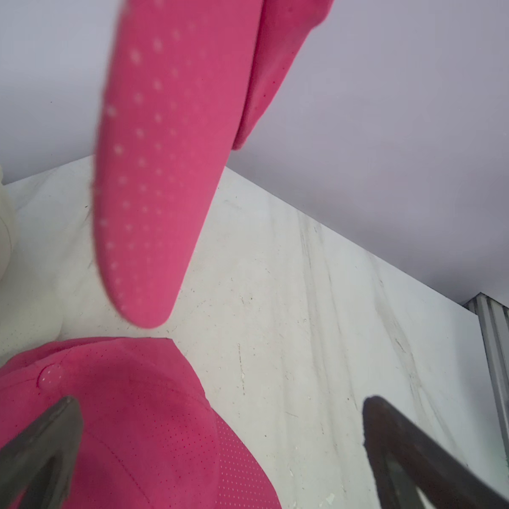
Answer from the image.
alignment move for the pink crown @ x=110, y=418? I need it in centimetres. Tell me briefly.
Answer: Shift 7.9 centimetres left and 9.8 centimetres down.
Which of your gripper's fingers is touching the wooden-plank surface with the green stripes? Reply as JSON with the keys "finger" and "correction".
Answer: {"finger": null, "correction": "There is no wooden-plank surface with green stripes; the surface is white with grey marble-like veins."}
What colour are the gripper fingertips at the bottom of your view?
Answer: Dark grey or black
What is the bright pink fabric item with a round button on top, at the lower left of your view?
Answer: A baseball-style cap
